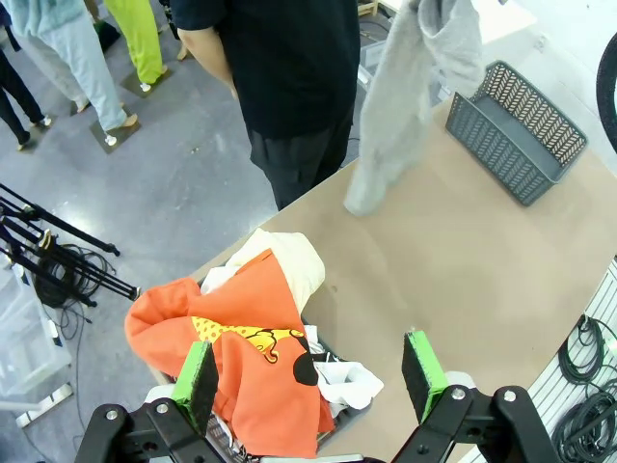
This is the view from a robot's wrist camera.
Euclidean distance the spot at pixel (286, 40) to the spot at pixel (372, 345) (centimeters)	58.8
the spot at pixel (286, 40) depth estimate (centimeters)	59.7
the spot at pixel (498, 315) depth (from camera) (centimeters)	58.7
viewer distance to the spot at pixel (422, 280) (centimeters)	62.5
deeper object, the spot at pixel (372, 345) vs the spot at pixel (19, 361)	spot at pixel (19, 361)
